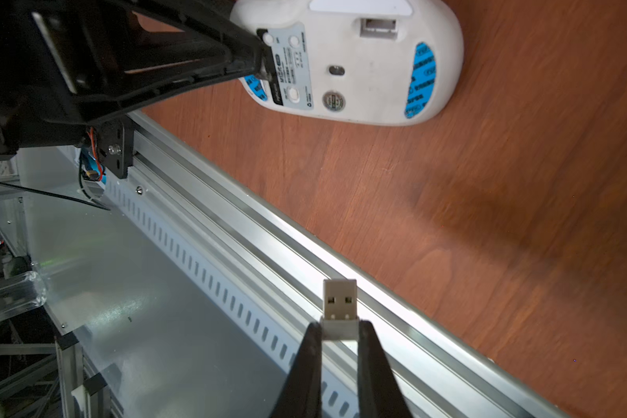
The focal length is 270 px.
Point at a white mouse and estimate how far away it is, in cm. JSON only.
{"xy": [366, 58], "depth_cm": 12.2}
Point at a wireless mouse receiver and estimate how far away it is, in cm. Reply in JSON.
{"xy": [340, 299], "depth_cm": 9.8}
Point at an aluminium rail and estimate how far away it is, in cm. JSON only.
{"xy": [264, 242], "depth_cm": 22.7}
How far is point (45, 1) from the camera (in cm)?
8.7
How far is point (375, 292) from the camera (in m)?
0.184
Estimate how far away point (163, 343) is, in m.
0.347
